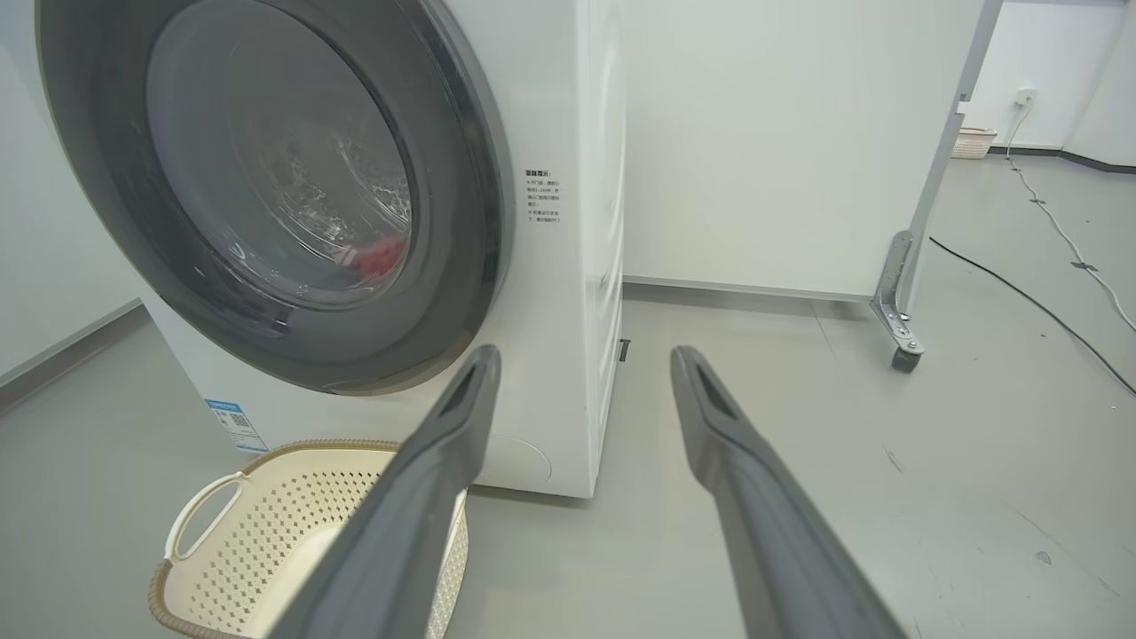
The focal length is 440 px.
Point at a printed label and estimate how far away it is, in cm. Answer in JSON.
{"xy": [542, 185], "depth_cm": 36.4}
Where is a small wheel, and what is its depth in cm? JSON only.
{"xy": [905, 360], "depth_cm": 83.2}
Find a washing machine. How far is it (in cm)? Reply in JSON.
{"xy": [344, 156], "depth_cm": 45.0}
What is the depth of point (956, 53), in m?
0.668
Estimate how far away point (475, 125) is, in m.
0.314
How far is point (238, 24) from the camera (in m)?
0.361
